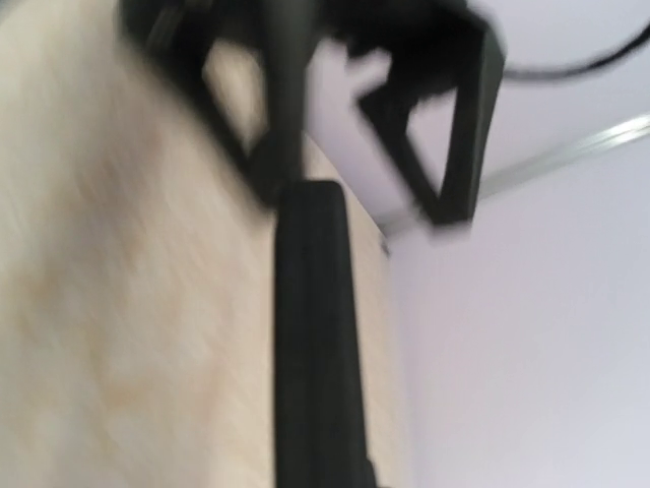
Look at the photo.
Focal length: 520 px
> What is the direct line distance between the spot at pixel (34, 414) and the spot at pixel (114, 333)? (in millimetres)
84 millimeters
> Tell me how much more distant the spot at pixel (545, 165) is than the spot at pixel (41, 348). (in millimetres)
641 millimeters
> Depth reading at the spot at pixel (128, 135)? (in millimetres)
410 millimeters
